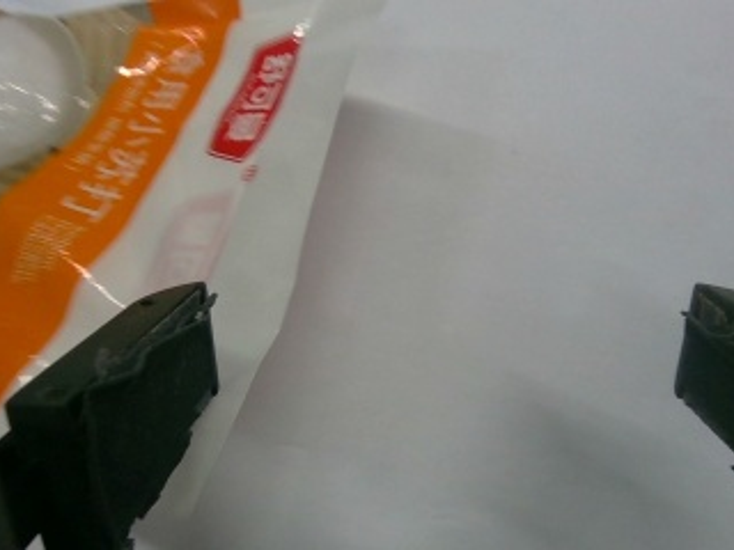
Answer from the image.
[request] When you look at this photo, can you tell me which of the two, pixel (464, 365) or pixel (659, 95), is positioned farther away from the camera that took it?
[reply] pixel (659, 95)
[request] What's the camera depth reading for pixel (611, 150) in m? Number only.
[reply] 0.163
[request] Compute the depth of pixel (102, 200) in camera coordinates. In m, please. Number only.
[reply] 0.150
